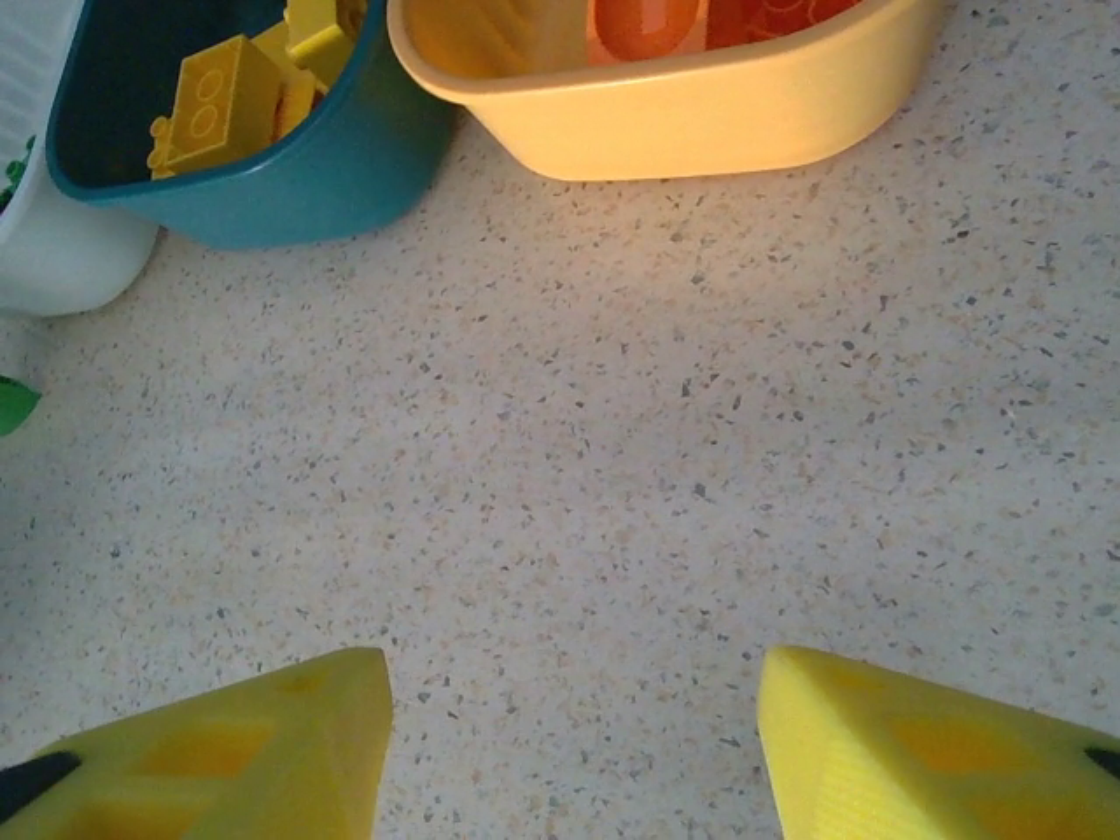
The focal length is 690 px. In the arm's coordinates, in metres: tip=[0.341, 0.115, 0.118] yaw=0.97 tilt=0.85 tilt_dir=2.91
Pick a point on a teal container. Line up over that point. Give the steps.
Teal container: pixel (347, 174)
Going straight down, the gripper lands at: (721, 664)
Error right in the image ≈ -0.107 m
Error up in the image ≈ 0.160 m
Image right, in the arm's axes = (cos(yaw), sin(yaw)) = (cos(0.97), sin(0.97)) = (0.565, 0.825)
Image up, in the arm's axes = (-sin(yaw), cos(yaw)) = (-0.825, 0.565)
Move = error right * image right + error up * image up = -0.107 * (0.565, 0.825) + 0.160 * (-0.825, 0.565) = (-0.192, 0.002) m
New position = tip + move = (0.341, 0.115) + (-0.192, 0.002) = (0.149, 0.117) m
Distance to move = sqrt((-0.192)^2 + 0.002^2) = 0.192 m
Lined up to begin with (within 0.02 m)? 0.192 >= 0.02, so no
